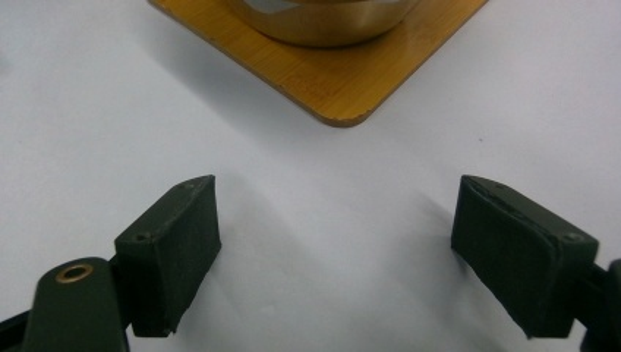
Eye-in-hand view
Which one is deeper in the image, the surface at (87,90) or the surface at (321,187)? Answer in a sentence. In terms of distance to the camera, between the surface at (321,187) and the surface at (87,90) the larger belongs to the surface at (87,90).
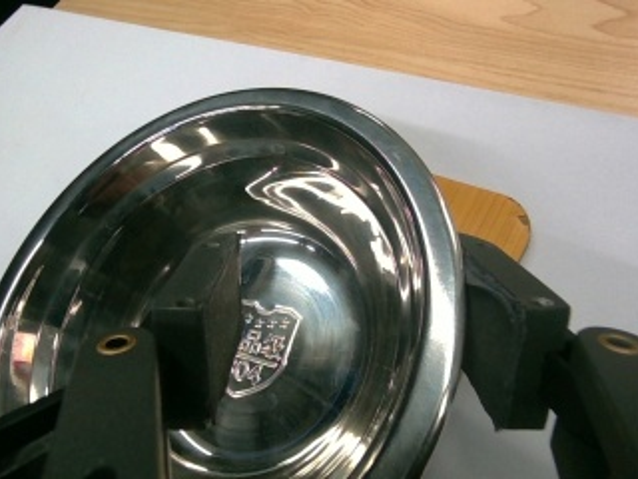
Which one is deeper in the image, the surface at (292,216) or the surface at (180,352)? Answer in a sentence. In terms of distance to the camera, between the surface at (180,352) and the surface at (292,216) the larger belongs to the surface at (292,216).
